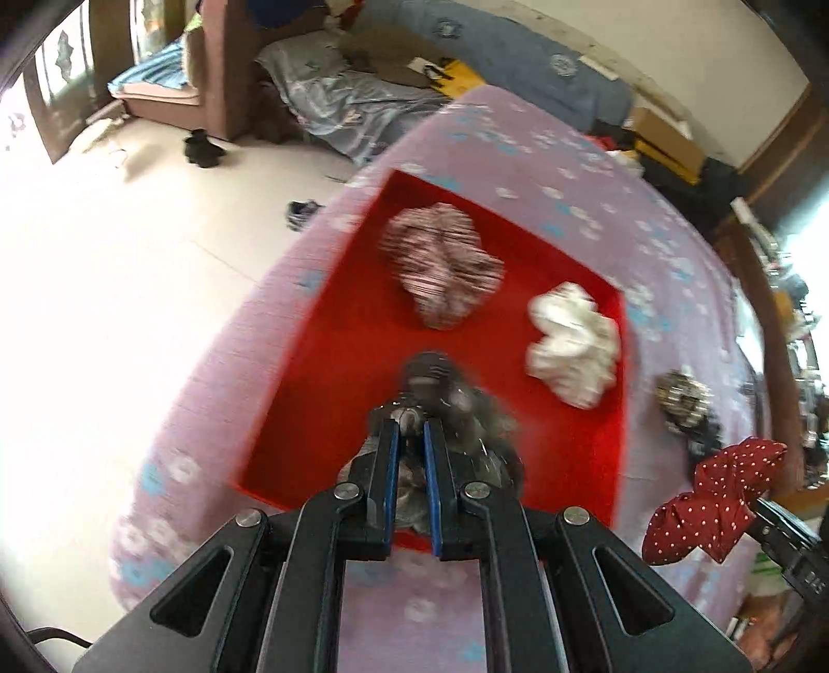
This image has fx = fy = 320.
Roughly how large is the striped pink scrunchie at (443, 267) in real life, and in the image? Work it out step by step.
Actual size ≈ 8.5 cm
Edges: (404, 209), (475, 309)
Size in pixels = √((475 − 404)² + (309 − 209)²) = 123 px
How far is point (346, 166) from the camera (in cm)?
131.8
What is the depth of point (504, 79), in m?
1.030
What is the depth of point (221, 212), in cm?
109.0
